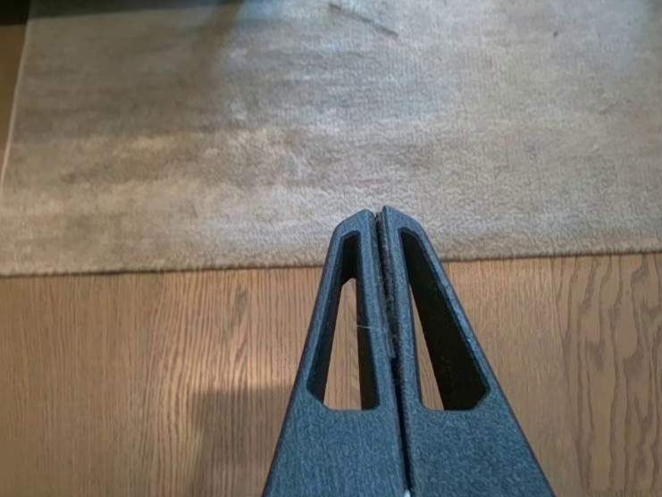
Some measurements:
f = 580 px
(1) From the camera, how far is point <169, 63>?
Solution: Point <169, 63> sits about 82.8 cm away.
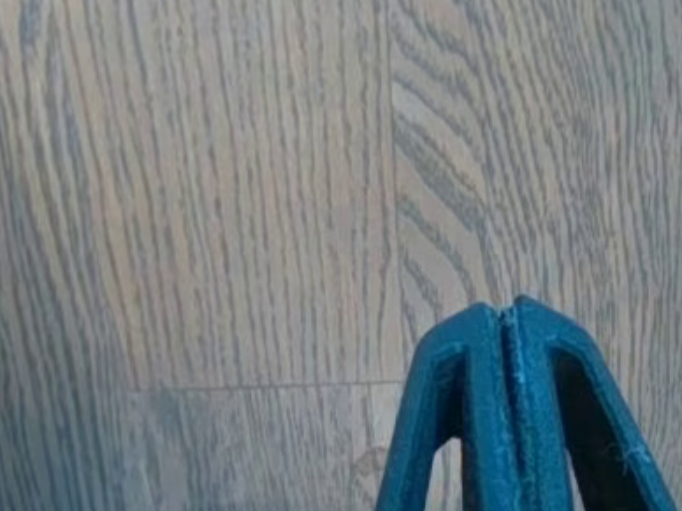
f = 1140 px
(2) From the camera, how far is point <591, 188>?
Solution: Point <591, 188> sits about 45.3 cm away.
